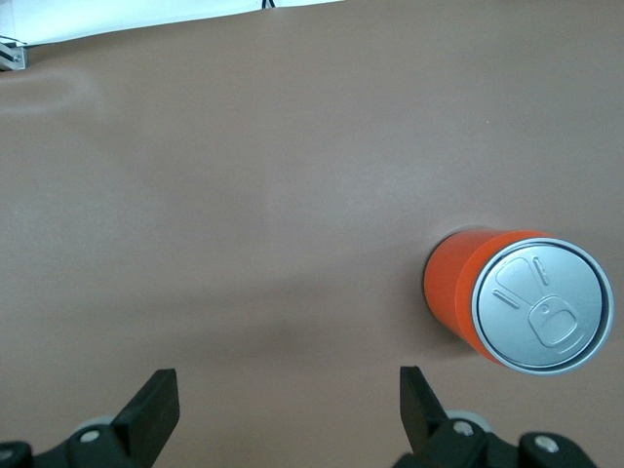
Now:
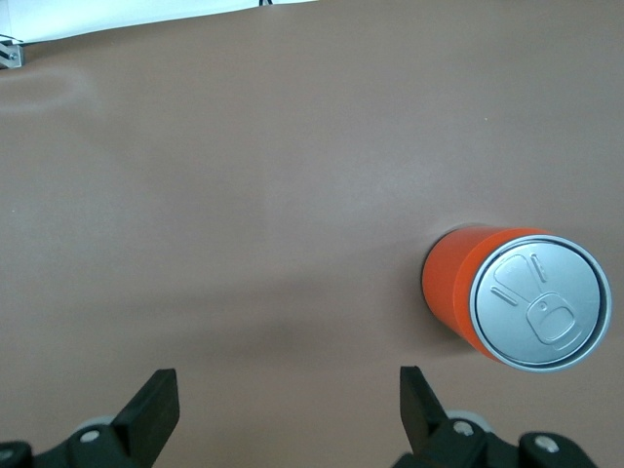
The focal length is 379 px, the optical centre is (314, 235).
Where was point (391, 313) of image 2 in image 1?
[392, 315]
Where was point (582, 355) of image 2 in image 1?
[584, 358]
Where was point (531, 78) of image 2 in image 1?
[533, 81]
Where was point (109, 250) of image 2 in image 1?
[111, 251]
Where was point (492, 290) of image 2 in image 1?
[494, 292]
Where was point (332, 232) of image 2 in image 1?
[334, 234]
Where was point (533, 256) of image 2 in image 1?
[535, 259]
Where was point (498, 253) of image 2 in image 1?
[500, 256]
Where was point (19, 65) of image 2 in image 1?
[22, 67]
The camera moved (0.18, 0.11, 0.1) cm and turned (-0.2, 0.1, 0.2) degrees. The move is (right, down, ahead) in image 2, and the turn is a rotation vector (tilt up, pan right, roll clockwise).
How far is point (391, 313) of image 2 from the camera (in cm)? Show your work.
Match in image 1: (392, 315)
Lens distortion: small
With the camera's turn undone = (392, 315) rotated by (0.2, -0.1, -0.2) degrees = (392, 313)
Disparity in x = 392 - 391 = 1 px, too small to triangulate
Depth by eye ~ 65.5 cm
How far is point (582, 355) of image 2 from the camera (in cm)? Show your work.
Match in image 1: (584, 358)
Lens distortion: small
With the camera's turn undone = (584, 358) rotated by (0.2, -0.1, -0.2) degrees = (583, 355)
Disparity in x = 583 - 582 = 1 px, too small to triangulate
Depth by eye ~ 44.7 cm
